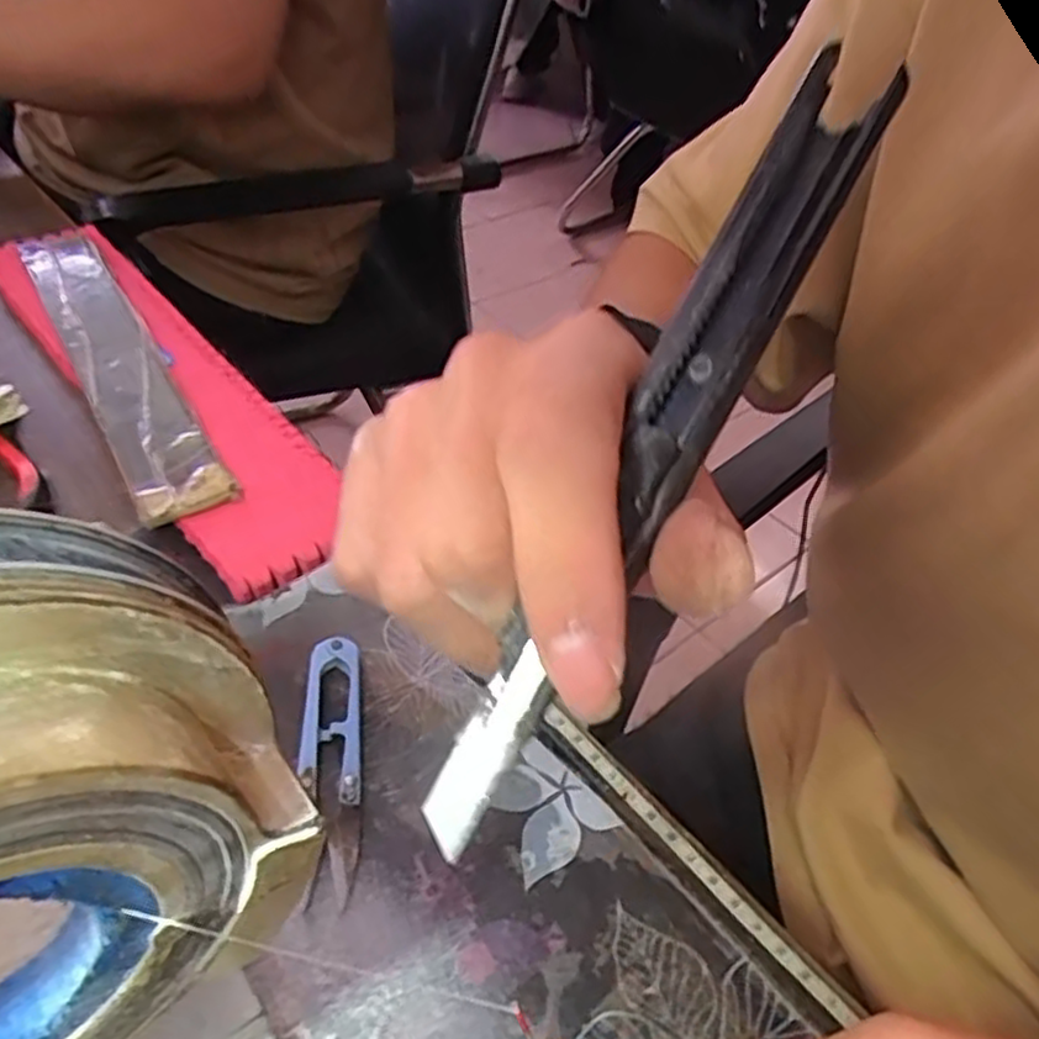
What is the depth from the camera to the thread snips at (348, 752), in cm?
30.9
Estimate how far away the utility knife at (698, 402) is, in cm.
15.1
